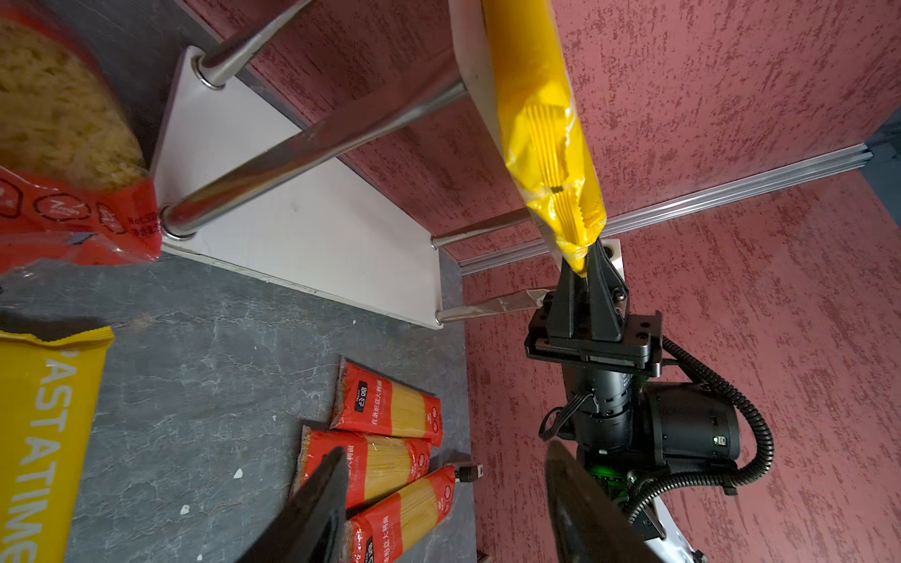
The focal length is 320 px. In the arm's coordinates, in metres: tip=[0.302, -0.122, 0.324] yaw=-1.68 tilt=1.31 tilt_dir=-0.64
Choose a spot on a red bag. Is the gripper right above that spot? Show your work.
Red bag: pixel (76, 186)
Going straight down, the gripper lands at: (39, 474)
Gap right in the picture ≈ -0.072 m (as if seen from straight overhead; perspective puts the point's pixel right of the landing spot)
Gap up in the picture ≈ 0.149 m
Picture right, in the arm's axes = (cos(yaw), sin(yaw)) = (cos(-1.68), sin(-1.68)) = (-0.109, -0.994)
Picture up, in the arm's axes = (-sin(yaw), cos(yaw)) = (0.994, -0.109)
Move = gap right * picture right + gap up * picture up = -0.072 * (-0.109, -0.994) + 0.149 * (0.994, -0.109) = (0.156, 0.055) m
Goal = tip + move = (0.302, -0.122) + (0.156, 0.055) = (0.458, -0.067) m
Length of the move = sqrt(0.156^2 + 0.055^2) = 0.165 m
Lined up (within 0.02 m)? 0.165 >= 0.02, so no
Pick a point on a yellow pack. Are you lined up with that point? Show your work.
Yellow pack: pixel (542, 139)
Going straight down, the gripper lands at: (39, 474)
Gap right in the picture ≈ -0.005 m (as if seen from straight overhead; perspective puts the point's pixel right of the landing spot)
Gap up in the picture ≈ 0.101 m
Picture right, in the arm's axes = (cos(yaw), sin(yaw)) = (cos(-1.68), sin(-1.68)) = (-0.109, -0.994)
Picture up, in the arm's axes = (-sin(yaw), cos(yaw)) = (0.994, -0.109)
Move = gap right * picture right + gap up * picture up = -0.005 * (-0.109, -0.994) + 0.101 * (0.994, -0.109) = (0.101, -0.006) m
Goal = tip + move = (0.302, -0.122) + (0.101, -0.006) = (0.403, -0.128) m
Length of the move = sqrt(0.101^2 + (-0.006)^2) = 0.101 m
Lined up (within 0.02 m)? 0.101 >= 0.02, so no
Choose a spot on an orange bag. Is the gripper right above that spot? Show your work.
Orange bag: pixel (377, 405)
Going straight down, the gripper lands at: (39, 474)
Gap right in the picture ≈ 0.320 m
Gap up in the picture ≈ 0.086 m
Picture right, in the arm's axes = (cos(yaw), sin(yaw)) = (cos(-1.68), sin(-1.68)) = (-0.109, -0.994)
Picture up, in the arm's axes = (-sin(yaw), cos(yaw)) = (0.994, -0.109)
Move = gap right * picture right + gap up * picture up = 0.320 * (-0.109, -0.994) + 0.086 * (0.994, -0.109) = (0.051, -0.327) m
Goal = tip + move = (0.302, -0.122) + (0.051, -0.327) = (0.353, -0.449) m
Length of the move = sqrt(0.051^2 + (-0.327)^2) = 0.331 m
Lined up (within 0.02 m)? 0.331 >= 0.02, so no
